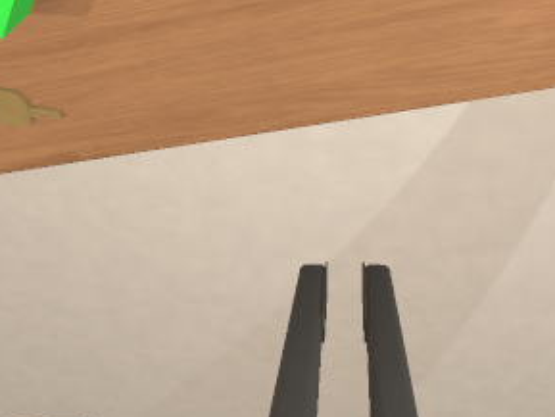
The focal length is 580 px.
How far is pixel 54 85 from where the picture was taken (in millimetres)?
361

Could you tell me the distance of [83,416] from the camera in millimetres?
2230

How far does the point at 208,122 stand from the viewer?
36.1 centimetres

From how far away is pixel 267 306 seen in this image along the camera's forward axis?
62.41 inches

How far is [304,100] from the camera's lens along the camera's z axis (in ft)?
1.11

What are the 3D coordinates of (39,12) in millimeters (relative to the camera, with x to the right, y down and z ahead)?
(-127, -106, 327)

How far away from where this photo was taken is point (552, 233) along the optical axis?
1229mm

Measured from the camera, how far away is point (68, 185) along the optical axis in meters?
1.37

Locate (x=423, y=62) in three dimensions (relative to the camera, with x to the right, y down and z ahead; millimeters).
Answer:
(80, -80, 306)

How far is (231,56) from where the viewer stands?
1.067ft

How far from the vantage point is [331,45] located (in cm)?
30.9
